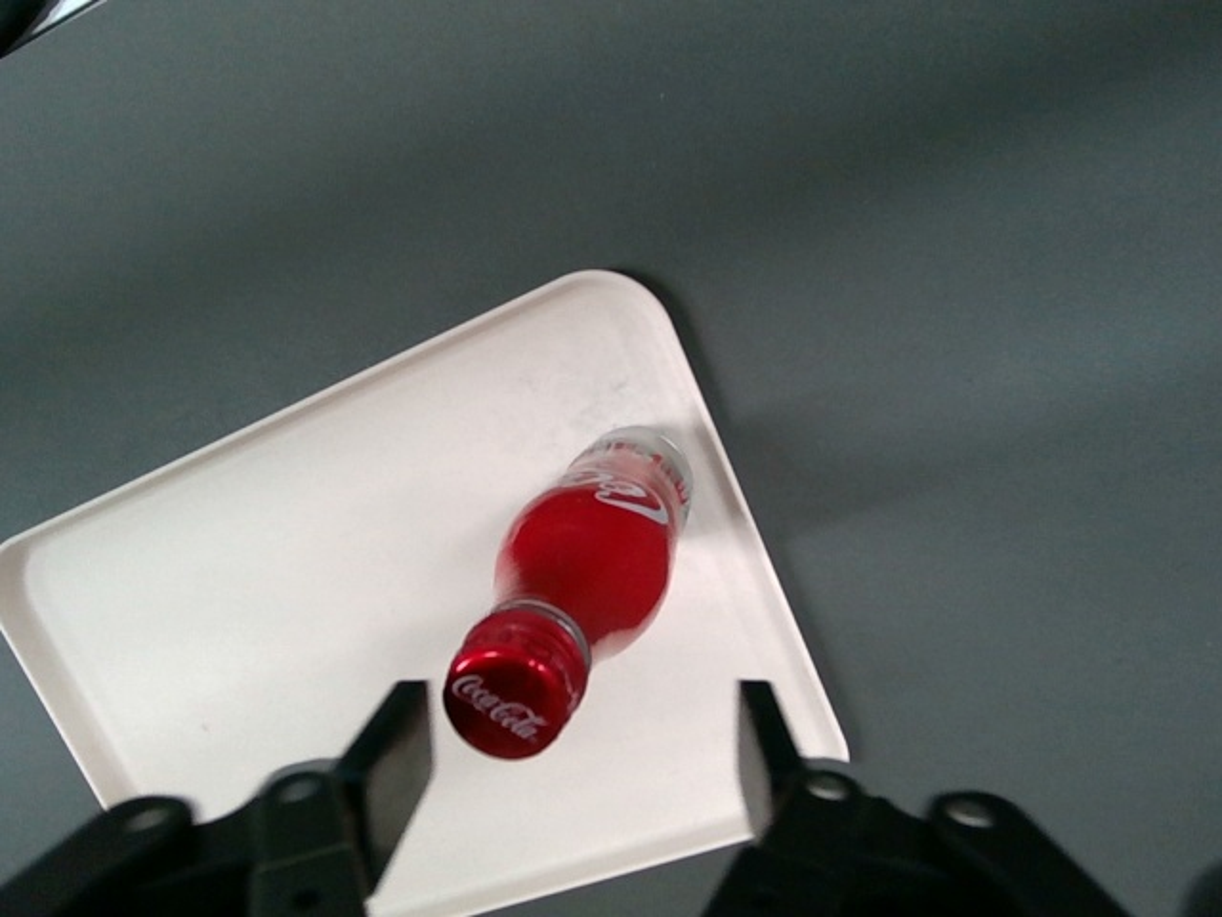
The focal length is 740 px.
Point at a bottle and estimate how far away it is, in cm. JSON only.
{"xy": [587, 553], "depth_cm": 19.1}
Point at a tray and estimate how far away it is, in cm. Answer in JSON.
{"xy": [210, 621], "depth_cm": 36.1}
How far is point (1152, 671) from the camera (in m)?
0.310
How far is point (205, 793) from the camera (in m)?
0.381
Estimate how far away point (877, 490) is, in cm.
31.0
